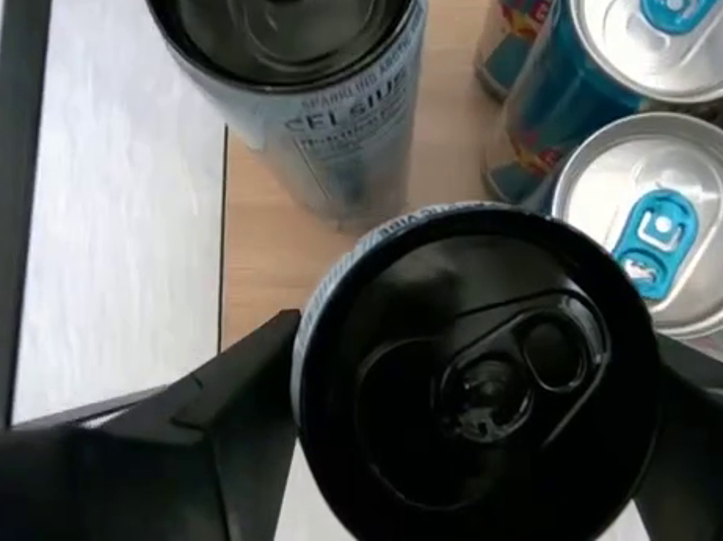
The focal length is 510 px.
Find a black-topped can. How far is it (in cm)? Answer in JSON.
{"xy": [475, 358], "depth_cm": 7.7}
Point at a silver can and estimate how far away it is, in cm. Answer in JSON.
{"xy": [664, 193], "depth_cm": 11.6}
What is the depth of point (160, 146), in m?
0.305
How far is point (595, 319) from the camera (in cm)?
7.8
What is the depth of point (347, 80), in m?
0.095
